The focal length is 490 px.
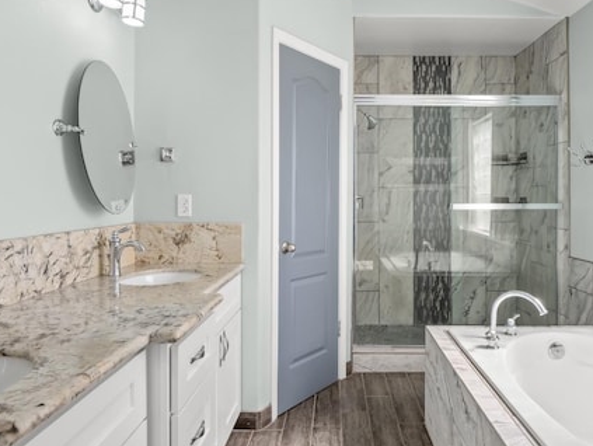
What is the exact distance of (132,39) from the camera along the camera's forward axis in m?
2.62

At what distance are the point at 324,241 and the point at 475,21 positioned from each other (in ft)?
6.01

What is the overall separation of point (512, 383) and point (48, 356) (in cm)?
149

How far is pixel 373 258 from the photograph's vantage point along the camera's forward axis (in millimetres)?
3434

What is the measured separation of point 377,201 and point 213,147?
4.15ft

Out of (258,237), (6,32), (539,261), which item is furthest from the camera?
(539,261)

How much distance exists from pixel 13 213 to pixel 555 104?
10.2 ft

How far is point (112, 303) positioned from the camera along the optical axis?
1.62 meters

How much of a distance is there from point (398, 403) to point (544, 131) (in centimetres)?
202

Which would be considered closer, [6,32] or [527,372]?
[6,32]

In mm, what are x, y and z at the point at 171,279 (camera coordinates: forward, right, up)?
(2392, -578, -263)

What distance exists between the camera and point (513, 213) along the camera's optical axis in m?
3.30

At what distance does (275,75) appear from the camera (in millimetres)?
2676

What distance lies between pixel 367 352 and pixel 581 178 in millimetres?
1785

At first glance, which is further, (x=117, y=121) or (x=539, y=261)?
(x=539, y=261)

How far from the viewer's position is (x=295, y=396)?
289 centimetres

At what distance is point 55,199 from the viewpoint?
1.94 m

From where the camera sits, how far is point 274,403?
108 inches

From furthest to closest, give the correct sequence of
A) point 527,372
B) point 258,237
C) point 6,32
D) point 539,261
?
point 539,261, point 258,237, point 527,372, point 6,32

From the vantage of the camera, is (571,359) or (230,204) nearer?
(571,359)

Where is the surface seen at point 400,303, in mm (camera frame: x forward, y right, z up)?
(3475, 743, -570)

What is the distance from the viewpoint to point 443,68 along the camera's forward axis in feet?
13.2

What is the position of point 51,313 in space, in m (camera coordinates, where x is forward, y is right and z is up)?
(1.51, -0.70, -0.26)
